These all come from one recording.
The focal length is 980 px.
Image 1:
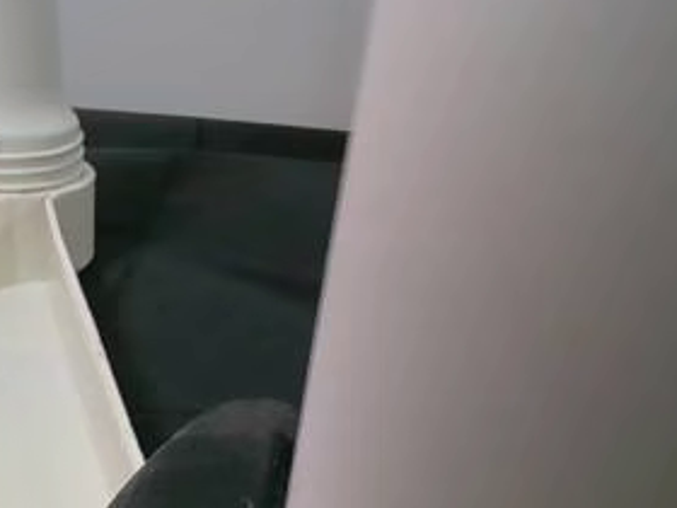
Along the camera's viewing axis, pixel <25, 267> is 333 millimetres out.
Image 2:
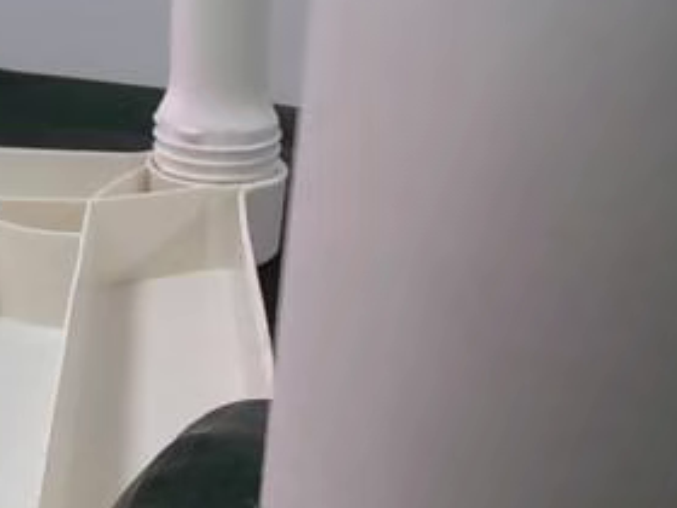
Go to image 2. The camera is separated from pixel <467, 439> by 55 millimetres.
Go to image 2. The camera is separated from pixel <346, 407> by 60 millimetres.
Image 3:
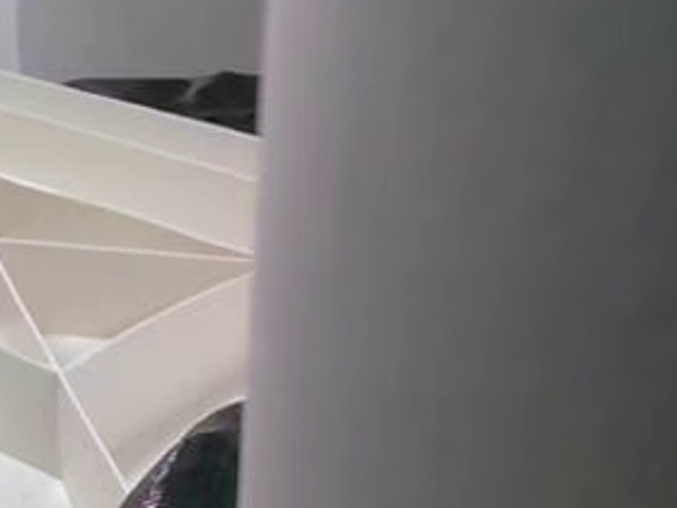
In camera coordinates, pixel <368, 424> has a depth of 60 millimetres.
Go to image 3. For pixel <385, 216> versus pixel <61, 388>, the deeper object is pixel <61, 388>.
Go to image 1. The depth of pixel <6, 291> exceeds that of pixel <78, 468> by 74 millimetres.
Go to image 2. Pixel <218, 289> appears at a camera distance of 328 millimetres.
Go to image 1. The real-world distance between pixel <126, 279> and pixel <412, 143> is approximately 330 millimetres.
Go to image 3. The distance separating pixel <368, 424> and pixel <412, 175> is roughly 16 millimetres.
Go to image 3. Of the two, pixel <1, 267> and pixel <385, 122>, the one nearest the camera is pixel <385, 122>.
